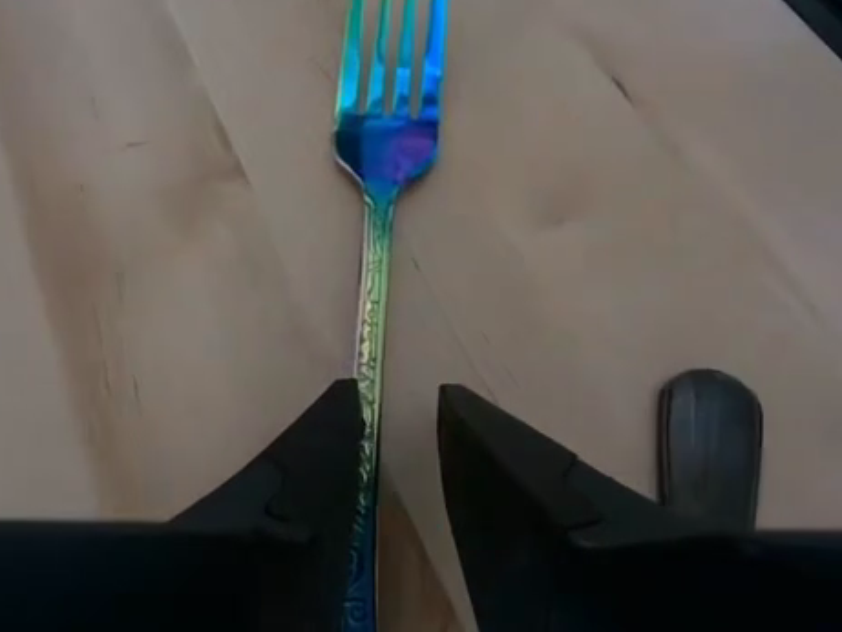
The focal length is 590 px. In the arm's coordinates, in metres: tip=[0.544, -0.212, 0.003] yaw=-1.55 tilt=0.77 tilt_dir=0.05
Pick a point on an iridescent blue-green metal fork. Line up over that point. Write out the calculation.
Iridescent blue-green metal fork: at (382, 254)
Spot straight below the gripper: (407, 417)
Error right in the image ~ -0.003 m
Error up in the image ~ 0.029 m
Image right, in the arm's axes = (cos(yaw), sin(yaw)) = (cos(-1.55), sin(-1.55)) = (0.021, -1.000)
Image up, in the arm's axes = (-sin(yaw), cos(yaw)) = (1.000, 0.021)
Move = error right * image right + error up * image up = -0.003 * (0.021, -1.000) + 0.029 * (1.000, 0.021) = (0.029, 0.004) m
Goal = tip + move = (0.544, -0.212) + (0.029, 0.004) = (0.573, -0.208) m
Distance to move = sqrt(0.029**2 + 0.004**2) = 0.029 m
Lined up before moving (within 0.02 m)? 0.029 >= 0.02, so no
